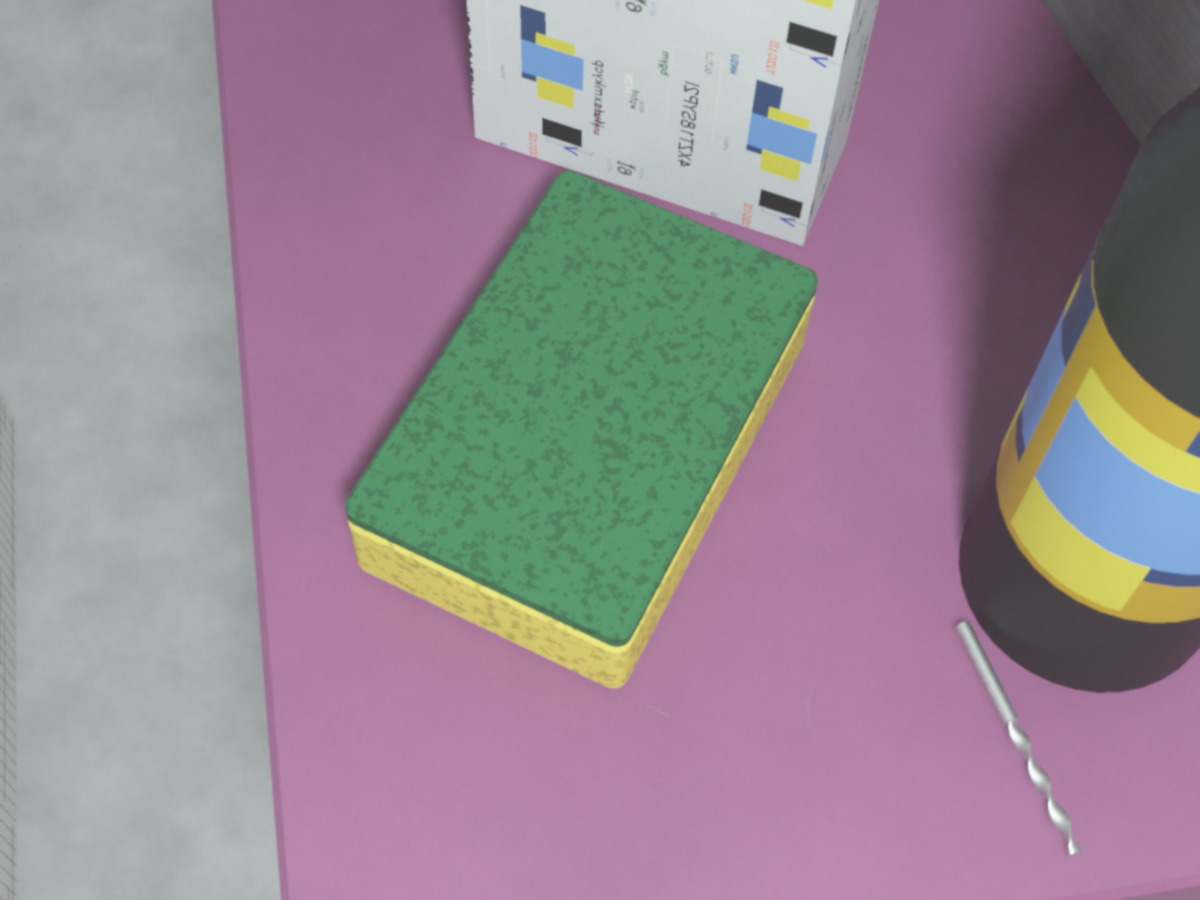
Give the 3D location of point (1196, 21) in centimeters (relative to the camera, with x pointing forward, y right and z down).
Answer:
(42.5, 14.8, -10.6)

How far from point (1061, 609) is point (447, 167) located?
0.200 meters

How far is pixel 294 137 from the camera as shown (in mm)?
460

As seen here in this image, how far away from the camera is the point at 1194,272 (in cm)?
27.0

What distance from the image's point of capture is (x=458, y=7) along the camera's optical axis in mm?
484

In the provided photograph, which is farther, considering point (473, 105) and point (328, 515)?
point (473, 105)

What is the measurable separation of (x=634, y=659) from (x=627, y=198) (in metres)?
0.112

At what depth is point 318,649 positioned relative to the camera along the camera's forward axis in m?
0.389

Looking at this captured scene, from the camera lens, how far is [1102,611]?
1.160 feet

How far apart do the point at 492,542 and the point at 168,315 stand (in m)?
0.907

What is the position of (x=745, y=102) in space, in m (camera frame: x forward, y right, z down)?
(0.408, 0.035, -0.083)

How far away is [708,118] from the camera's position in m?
0.418

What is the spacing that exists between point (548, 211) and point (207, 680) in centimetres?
74.4

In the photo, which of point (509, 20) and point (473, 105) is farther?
point (473, 105)

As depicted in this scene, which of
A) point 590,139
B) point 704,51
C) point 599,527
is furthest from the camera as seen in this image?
point 590,139

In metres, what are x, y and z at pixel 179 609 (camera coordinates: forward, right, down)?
(1.111, -0.273, 0.103)

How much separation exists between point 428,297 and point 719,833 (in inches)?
6.09

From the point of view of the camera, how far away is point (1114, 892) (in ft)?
1.202

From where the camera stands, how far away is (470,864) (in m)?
0.365

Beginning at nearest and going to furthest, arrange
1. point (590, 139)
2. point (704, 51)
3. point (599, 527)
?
point (599, 527) → point (704, 51) → point (590, 139)

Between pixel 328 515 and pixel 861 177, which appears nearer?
pixel 328 515

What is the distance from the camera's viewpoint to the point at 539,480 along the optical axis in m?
0.376

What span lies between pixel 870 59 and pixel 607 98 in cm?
9.3
